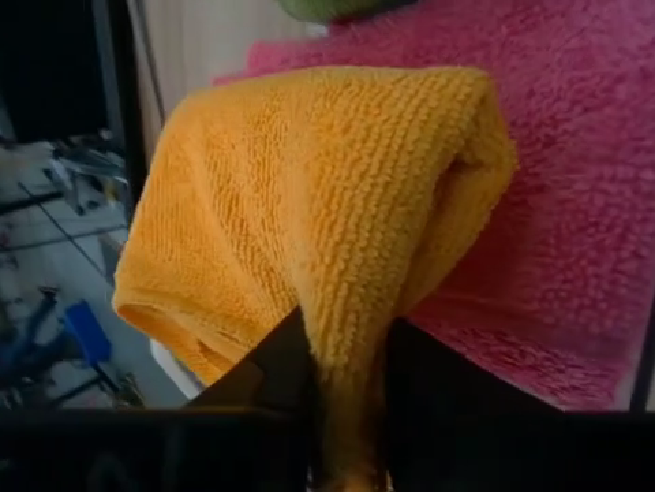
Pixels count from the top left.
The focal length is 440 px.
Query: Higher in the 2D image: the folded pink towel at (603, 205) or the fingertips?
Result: In the 2D image, the folded pink towel at (603, 205) appears higher than the fingertips.
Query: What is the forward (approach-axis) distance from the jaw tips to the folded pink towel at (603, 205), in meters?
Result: Around 0.040 meters to go.
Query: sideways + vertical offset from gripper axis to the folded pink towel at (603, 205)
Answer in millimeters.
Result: Move 84 millimeters right and 21 millimeters up.
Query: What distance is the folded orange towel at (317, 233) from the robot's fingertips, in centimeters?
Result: 3.4 centimeters away.
